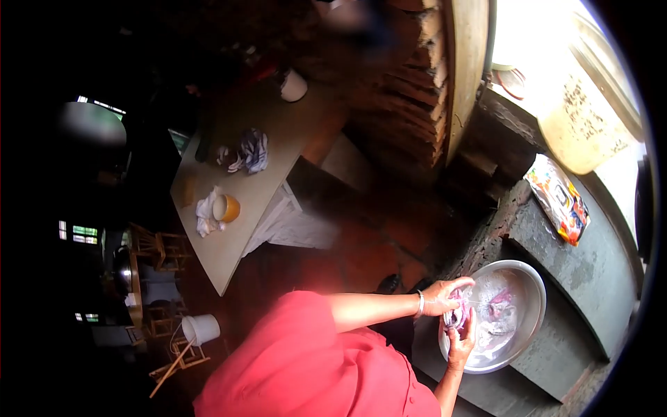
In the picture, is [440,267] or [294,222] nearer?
[294,222]

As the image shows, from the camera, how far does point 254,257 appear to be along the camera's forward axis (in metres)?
1.51

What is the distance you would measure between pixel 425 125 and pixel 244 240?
0.59m

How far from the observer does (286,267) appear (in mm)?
1404

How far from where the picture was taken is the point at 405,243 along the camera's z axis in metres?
1.07

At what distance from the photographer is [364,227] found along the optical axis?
1.14 meters

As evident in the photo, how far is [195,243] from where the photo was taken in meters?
0.75

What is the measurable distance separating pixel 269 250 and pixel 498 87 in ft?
5.05

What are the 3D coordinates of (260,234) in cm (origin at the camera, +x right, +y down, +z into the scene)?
(-23.0, 9.1, 73.2)

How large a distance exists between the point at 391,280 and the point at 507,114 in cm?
97.4

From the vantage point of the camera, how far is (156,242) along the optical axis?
152.7cm

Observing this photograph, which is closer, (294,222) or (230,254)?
(230,254)

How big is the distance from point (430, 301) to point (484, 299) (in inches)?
11.35

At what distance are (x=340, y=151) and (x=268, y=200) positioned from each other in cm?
33.8

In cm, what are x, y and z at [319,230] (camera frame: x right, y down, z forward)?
(-3.2, 11.8, 111.4)

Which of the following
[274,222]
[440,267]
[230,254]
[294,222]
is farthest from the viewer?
[440,267]

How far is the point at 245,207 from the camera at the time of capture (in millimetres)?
650

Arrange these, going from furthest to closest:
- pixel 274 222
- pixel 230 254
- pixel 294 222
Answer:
1. pixel 294 222
2. pixel 274 222
3. pixel 230 254

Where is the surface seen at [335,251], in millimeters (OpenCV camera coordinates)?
(60, 252, 1236)

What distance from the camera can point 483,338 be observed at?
414 millimetres

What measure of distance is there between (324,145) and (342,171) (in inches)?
7.43

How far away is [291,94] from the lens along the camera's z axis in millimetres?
562
